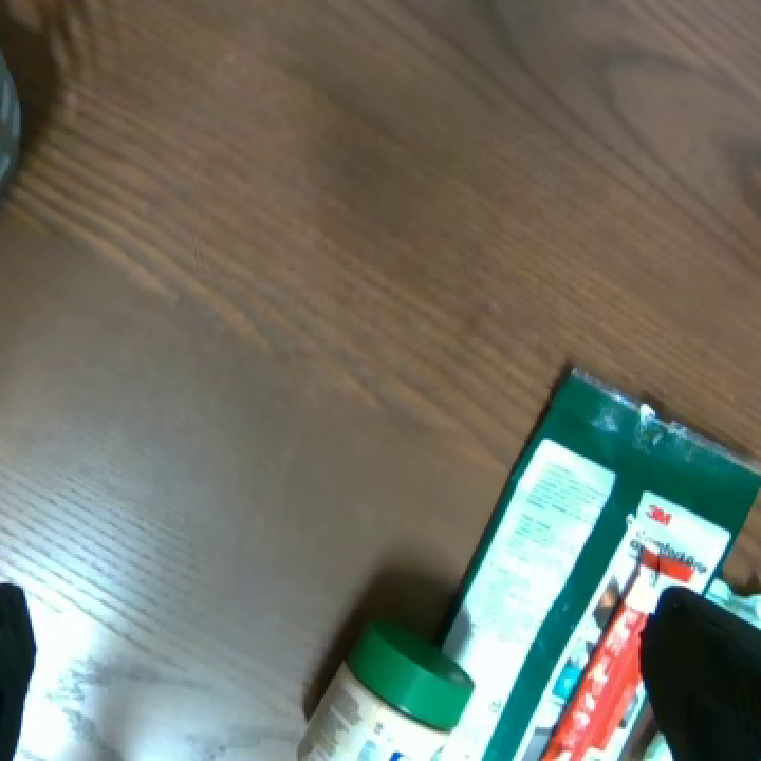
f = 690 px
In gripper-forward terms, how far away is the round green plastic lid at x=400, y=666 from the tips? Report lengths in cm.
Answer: 17.3 cm
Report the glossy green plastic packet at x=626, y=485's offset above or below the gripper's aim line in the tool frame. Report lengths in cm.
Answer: Down 16.2 cm
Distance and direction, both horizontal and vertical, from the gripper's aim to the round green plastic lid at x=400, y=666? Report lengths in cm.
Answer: Right 3.5 cm and down 20.6 cm
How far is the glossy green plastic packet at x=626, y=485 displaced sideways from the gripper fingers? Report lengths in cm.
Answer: Right 17.5 cm
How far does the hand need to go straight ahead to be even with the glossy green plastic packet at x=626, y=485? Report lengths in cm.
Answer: 26.7 cm
